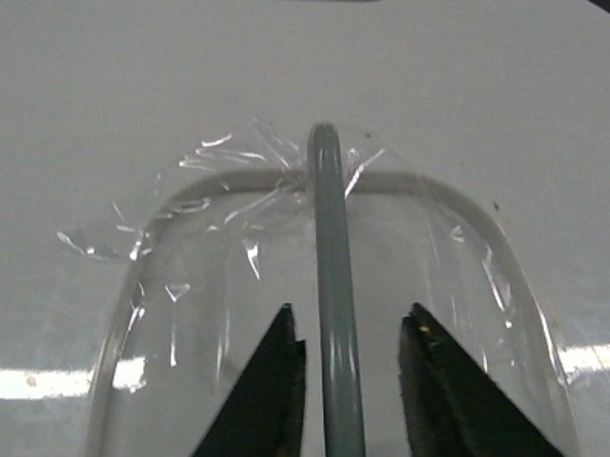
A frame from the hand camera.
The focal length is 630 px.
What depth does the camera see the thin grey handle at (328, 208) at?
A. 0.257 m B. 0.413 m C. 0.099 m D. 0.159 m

C. 0.099 m

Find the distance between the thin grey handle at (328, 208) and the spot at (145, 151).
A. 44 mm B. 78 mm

B. 78 mm

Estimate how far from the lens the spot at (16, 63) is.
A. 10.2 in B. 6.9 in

B. 6.9 in

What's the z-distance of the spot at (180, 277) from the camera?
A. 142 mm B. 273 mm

A. 142 mm

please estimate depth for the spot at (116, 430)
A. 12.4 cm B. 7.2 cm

A. 12.4 cm

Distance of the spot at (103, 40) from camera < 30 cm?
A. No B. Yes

B. Yes

